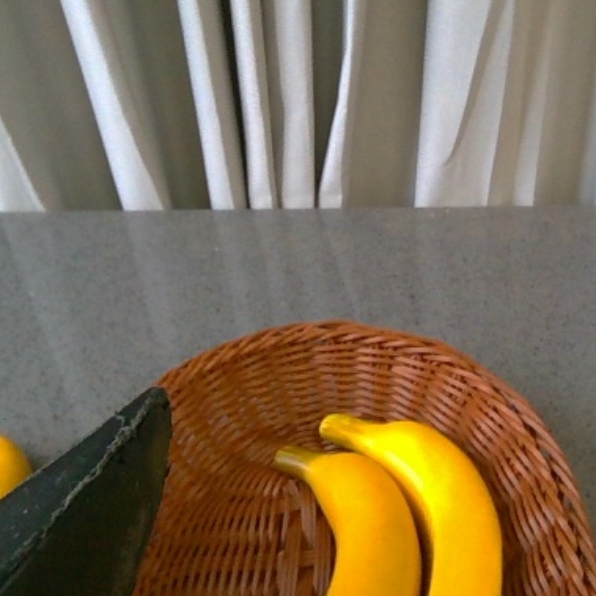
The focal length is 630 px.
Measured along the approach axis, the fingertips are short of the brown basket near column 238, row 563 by 114 millimeters.
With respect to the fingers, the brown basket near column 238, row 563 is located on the left.
